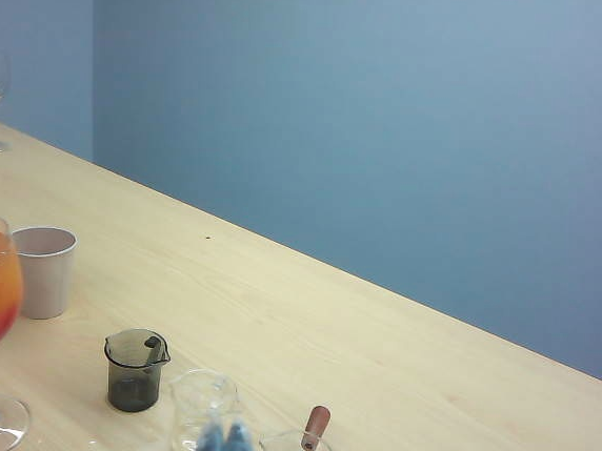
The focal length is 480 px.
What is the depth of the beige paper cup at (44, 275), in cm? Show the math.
Physical size ≈ 11.1 cm
Edges: (44, 227), (44, 319)
Apparent size = 319 - 227 = 92 px
Depth = focal length · physical size / apparent size = 480 · 11.1 / 92 = 57.9 cm
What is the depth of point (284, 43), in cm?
167.5
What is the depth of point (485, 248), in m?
1.60
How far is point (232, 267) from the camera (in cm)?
76.2
